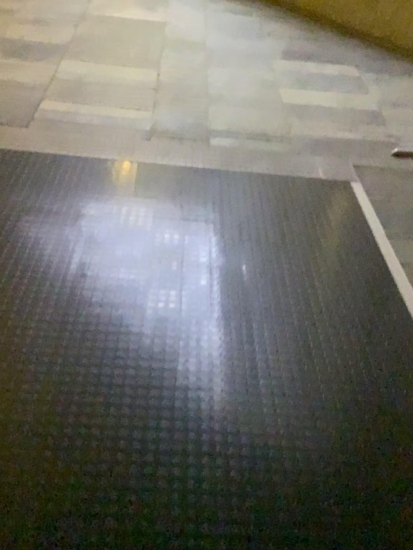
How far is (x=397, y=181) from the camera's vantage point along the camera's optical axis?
3.04 m

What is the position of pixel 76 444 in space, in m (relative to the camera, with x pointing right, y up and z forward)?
(-0.32, -0.42, 1.56)

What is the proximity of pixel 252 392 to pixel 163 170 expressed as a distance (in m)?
1.39

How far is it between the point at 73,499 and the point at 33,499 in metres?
0.09

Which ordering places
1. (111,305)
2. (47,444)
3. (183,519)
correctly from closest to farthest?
(183,519) < (47,444) < (111,305)

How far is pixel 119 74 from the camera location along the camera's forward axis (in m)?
3.73

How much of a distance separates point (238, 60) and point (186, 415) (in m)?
3.08

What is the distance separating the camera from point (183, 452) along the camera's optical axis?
1573 millimetres

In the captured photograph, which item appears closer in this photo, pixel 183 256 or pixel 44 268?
pixel 44 268

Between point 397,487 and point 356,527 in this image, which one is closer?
point 356,527

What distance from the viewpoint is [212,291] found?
2.12m

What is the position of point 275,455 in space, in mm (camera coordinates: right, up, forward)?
(176, -457, 1598)

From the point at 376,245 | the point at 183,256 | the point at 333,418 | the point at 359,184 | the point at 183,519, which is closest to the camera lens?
the point at 183,519

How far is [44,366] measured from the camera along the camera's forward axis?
5.79 feet

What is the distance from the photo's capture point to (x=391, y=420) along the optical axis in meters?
1.74

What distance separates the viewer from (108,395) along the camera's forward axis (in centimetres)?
170

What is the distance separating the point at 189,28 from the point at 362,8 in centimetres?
139

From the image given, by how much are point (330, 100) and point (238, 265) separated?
1.95m

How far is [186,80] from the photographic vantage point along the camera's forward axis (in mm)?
3765

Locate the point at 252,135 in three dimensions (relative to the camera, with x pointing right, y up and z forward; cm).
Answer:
(25, 75, 327)

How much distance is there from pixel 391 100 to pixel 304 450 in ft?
9.62

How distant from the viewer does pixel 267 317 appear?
204 cm

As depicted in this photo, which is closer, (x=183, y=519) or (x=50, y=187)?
(x=183, y=519)
